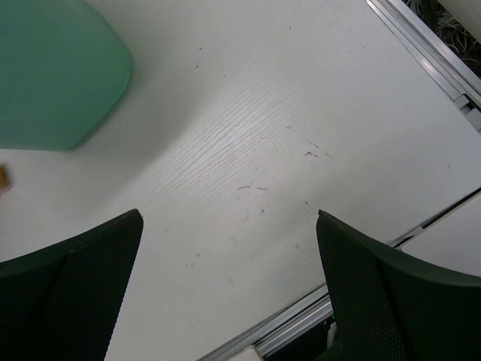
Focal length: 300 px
**Looking at the image, how far left or right of the fingertips is the mint-green bin at (65,67), in m?**
0.168 m left.

**how far forward along the approach axis is the mint-green bin at (65,67) relative to the finger tips
I need it in m.**
0.189 m.

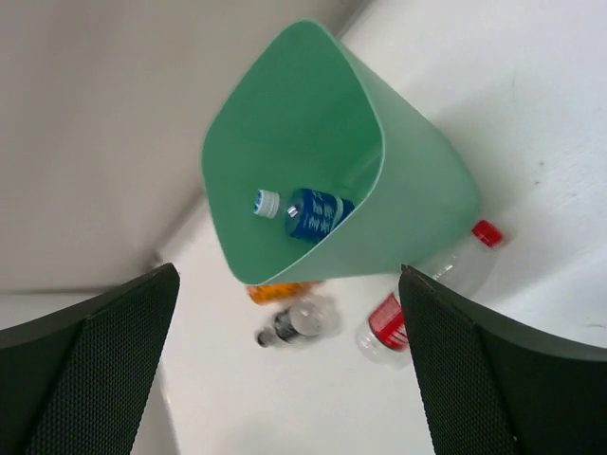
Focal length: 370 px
**Looking at the image, how far left or right of the fingertips is the red cap at (484,231), in m?**
0.207 m right.

**how far forward along the approach axis is the red cap at (484,231) relative to the finger tips
I need it in m.**
0.183 m.

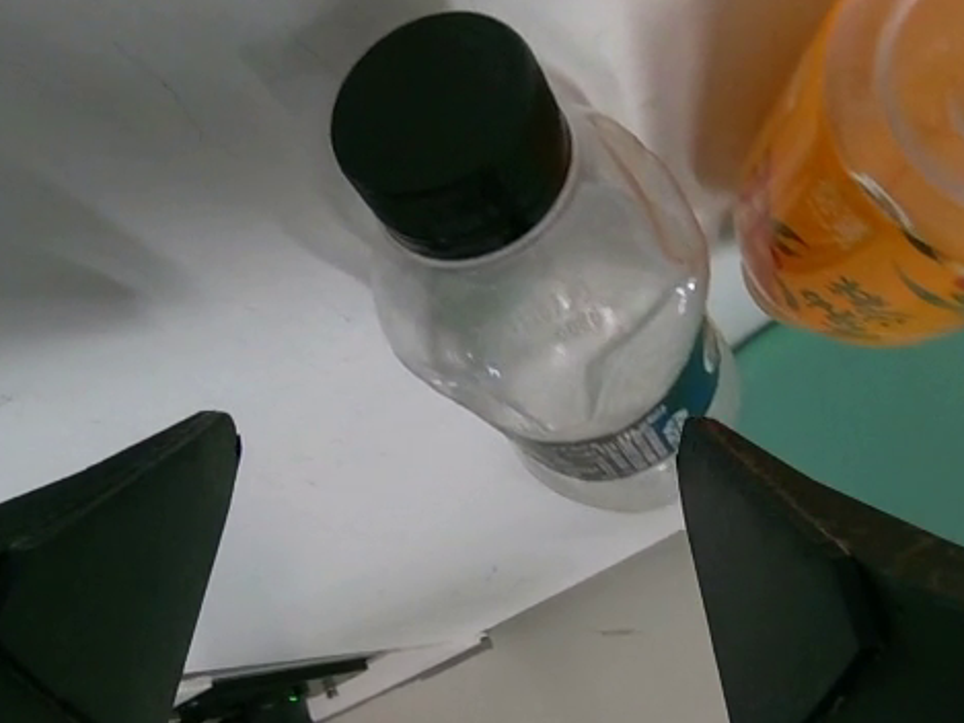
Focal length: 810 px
**Looking at the image, how far left or right of the fingertips is the stubby orange bottle at (952,167), in m?**
0.078 m right.

**how far forward along the approach axis is the stubby orange bottle at (952,167) relative to the finger tips
I need it in m.**
0.017 m.

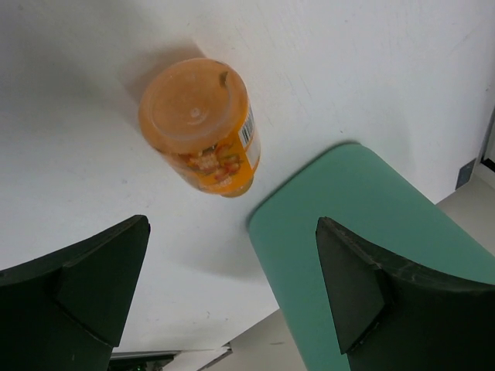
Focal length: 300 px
**Looking at the image, how far left or right of the fingertips is the mint-green bin at (349,185), in m?**
0.113 m right.

**how far forward along the approach axis is the mint-green bin at (349,185) relative to the finger tips
I need it in m.**
0.113 m.

